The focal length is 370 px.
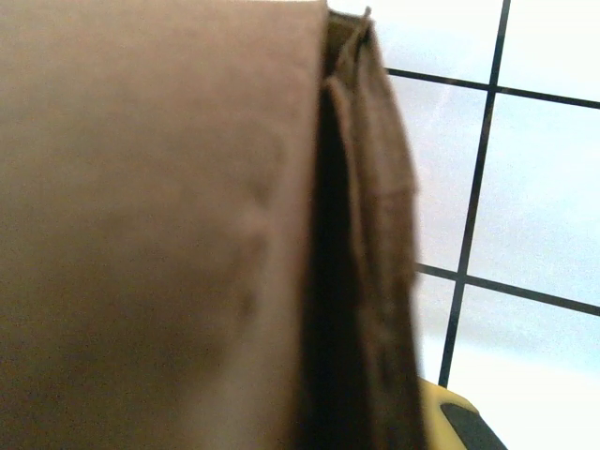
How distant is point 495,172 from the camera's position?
17.6cm

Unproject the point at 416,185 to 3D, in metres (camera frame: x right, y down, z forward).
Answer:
(0.056, -0.021, 0.178)

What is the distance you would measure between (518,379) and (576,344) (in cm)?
2.8

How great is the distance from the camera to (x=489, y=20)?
0.650ft

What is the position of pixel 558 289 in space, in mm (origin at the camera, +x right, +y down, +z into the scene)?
(112, 26, 159)

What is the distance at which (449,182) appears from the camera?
0.177 metres

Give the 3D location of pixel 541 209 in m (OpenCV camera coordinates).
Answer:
(0.111, -0.009, 0.169)

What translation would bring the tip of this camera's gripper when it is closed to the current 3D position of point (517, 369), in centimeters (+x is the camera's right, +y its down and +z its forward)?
(8.9, 2.4, 6.0)

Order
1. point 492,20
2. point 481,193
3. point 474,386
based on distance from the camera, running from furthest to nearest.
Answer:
1. point 492,20
2. point 481,193
3. point 474,386

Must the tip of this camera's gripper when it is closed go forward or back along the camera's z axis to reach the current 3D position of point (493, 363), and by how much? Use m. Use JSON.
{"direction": "forward", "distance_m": 0.061}

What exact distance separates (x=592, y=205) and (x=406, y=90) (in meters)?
0.103

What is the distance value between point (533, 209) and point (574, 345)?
0.060 m

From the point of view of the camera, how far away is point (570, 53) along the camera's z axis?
0.617 feet

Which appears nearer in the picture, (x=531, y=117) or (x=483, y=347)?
(x=483, y=347)

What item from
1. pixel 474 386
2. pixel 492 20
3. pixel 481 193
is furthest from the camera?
pixel 492 20

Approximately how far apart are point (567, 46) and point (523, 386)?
0.558 feet

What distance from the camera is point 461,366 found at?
0.155 meters

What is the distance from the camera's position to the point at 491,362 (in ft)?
0.507

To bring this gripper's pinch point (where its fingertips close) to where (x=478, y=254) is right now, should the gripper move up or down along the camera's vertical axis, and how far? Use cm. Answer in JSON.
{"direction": "up", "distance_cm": 2.3}

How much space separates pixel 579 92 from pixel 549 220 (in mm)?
70

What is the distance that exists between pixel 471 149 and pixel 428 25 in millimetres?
77

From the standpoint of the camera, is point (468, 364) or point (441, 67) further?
point (441, 67)

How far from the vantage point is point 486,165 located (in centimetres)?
17.7

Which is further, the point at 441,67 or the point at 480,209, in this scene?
the point at 441,67

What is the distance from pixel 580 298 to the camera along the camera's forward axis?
157mm

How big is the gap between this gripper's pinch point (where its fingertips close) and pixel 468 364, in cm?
9.6

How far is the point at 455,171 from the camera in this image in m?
0.178
